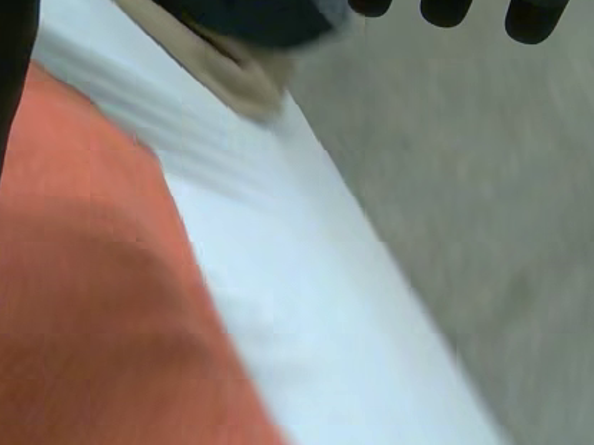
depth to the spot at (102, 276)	25 centimeters.
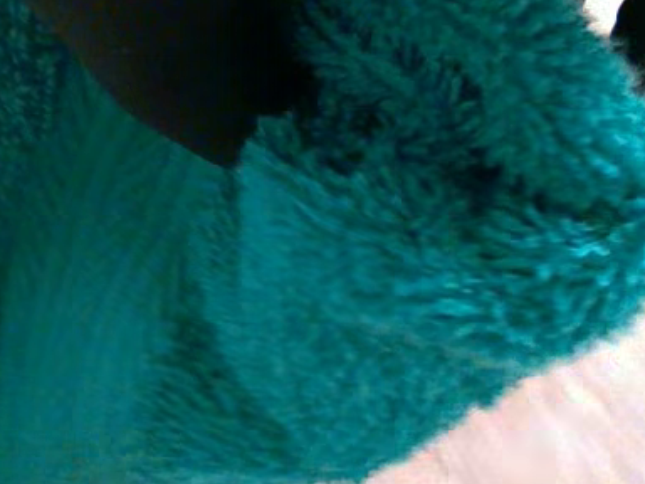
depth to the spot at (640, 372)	58 centimeters.
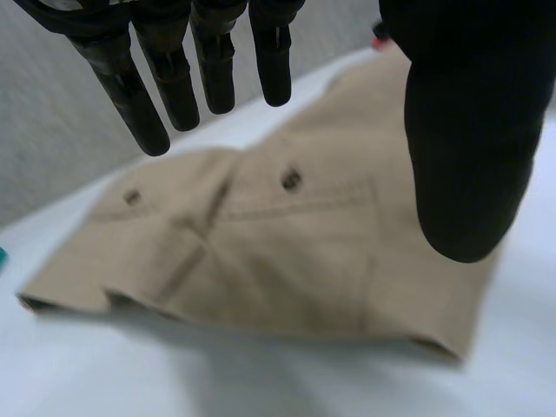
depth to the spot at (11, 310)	34 centimeters.
